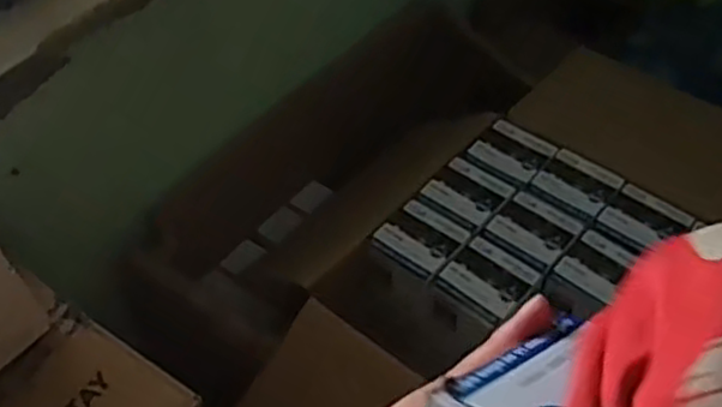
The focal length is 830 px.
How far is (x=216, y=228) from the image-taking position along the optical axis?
999 millimetres

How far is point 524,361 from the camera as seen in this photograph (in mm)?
273

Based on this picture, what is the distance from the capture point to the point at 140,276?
909 millimetres

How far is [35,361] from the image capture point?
64.9cm

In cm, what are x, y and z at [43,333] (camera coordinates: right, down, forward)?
(-25.5, 10.5, 66.0)

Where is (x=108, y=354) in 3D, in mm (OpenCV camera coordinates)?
(-200, 120, 647)

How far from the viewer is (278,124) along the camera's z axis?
1012mm

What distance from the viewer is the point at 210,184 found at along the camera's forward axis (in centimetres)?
95.9

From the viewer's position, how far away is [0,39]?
71.2 cm

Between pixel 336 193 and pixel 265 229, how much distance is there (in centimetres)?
14.9

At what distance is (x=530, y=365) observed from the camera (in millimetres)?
271

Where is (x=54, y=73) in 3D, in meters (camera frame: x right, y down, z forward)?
(-0.270, -0.113, 0.736)

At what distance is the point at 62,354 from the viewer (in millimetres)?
650
